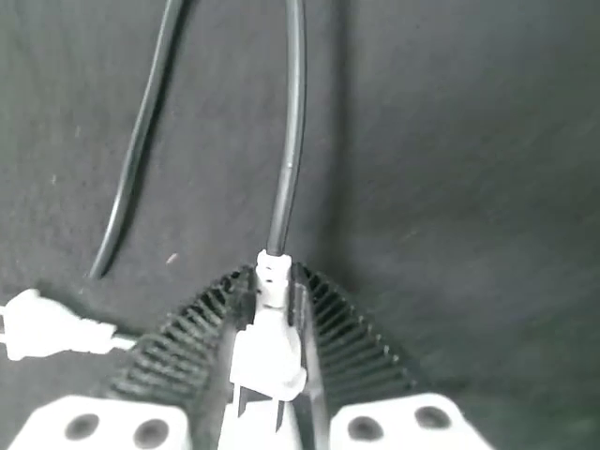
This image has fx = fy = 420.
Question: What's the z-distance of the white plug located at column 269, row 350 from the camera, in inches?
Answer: 5.3 in

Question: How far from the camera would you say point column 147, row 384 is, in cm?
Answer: 8.3 cm

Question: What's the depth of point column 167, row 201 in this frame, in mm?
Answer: 152 mm

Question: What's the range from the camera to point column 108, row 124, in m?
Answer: 0.146 m

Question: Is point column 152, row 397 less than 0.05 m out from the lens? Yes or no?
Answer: no

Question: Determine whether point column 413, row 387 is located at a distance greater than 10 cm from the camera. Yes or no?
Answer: no

